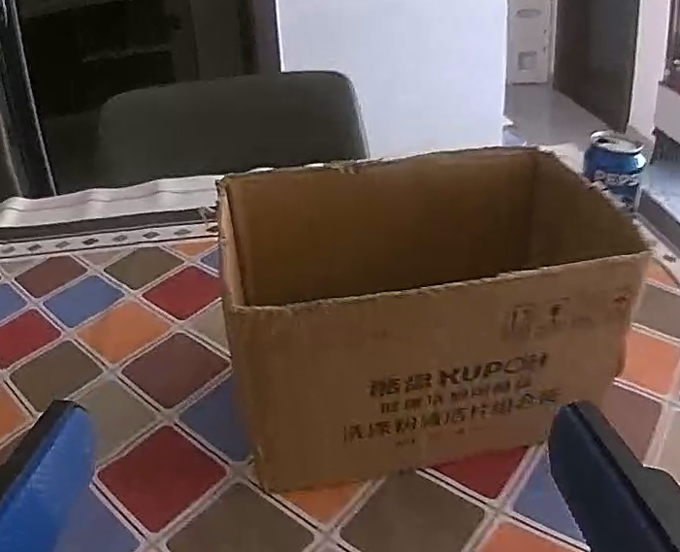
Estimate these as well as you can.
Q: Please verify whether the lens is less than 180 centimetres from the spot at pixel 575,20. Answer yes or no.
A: no
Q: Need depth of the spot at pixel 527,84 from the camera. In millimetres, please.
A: 3530 millimetres
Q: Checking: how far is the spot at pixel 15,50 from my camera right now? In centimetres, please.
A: 138.6 centimetres
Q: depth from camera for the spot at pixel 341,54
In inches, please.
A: 56.2 inches
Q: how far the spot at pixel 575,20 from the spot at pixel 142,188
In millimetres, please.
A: 3267 millimetres
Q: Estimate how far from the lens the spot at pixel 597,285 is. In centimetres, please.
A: 29.6 centimetres
